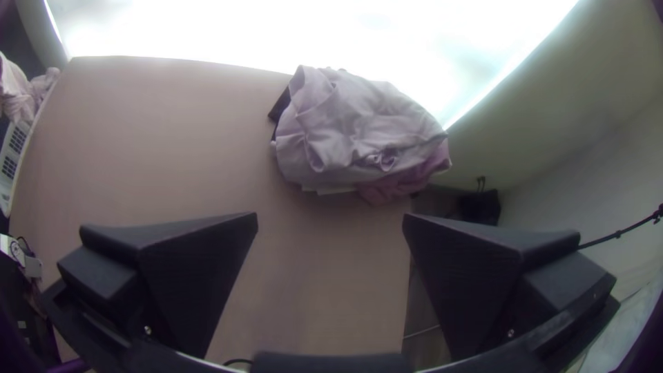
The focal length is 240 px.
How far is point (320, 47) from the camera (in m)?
0.613
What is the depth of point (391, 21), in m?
0.514
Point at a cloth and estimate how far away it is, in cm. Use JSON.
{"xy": [358, 134], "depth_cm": 39.3}
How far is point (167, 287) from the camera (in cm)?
4.5
